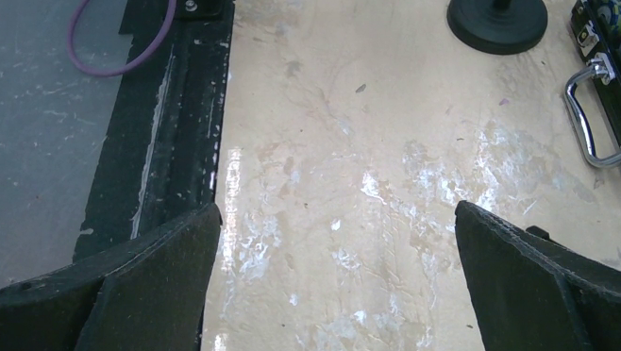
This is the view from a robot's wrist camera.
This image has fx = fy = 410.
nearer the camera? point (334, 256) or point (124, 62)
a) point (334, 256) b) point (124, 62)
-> a)
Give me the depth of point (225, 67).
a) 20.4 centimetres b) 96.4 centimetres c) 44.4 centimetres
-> c)
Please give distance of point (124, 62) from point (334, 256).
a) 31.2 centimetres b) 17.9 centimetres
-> a)
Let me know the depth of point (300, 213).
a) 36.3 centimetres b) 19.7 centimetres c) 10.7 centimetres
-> a)
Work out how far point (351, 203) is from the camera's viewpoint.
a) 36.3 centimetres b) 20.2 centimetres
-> a)
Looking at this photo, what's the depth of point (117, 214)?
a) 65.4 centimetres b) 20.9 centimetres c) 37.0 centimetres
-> c)
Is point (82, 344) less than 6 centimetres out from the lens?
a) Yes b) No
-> b)
